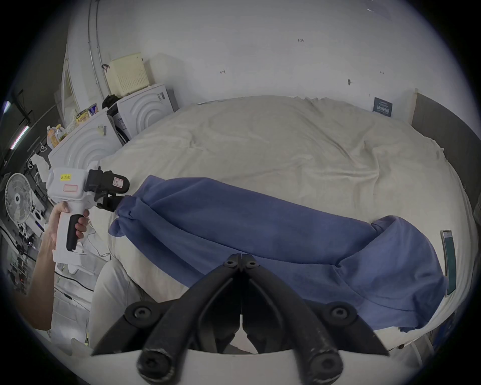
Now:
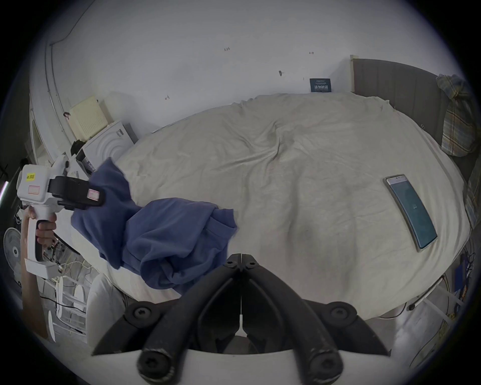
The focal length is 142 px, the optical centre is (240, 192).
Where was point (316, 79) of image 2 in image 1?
[380, 100]
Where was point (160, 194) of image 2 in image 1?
[236, 183]
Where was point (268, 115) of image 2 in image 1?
[349, 125]
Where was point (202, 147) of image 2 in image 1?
[285, 137]
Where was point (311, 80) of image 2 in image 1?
[376, 99]
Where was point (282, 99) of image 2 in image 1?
[351, 110]
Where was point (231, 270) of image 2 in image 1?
on the gripper
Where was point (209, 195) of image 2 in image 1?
[317, 206]
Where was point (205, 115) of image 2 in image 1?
[267, 101]
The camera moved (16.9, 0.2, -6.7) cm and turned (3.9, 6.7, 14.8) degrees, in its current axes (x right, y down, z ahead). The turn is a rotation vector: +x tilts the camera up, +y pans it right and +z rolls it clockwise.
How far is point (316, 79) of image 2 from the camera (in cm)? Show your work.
Same point in image 1: (380, 100)
Lens distortion: too large to triangulate
Depth by eye ≈ 76.1 cm
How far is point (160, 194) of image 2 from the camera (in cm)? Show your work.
Same point in image 1: (236, 183)
Lens distortion: too large to triangulate
Depth by eye ≈ 33.8 cm
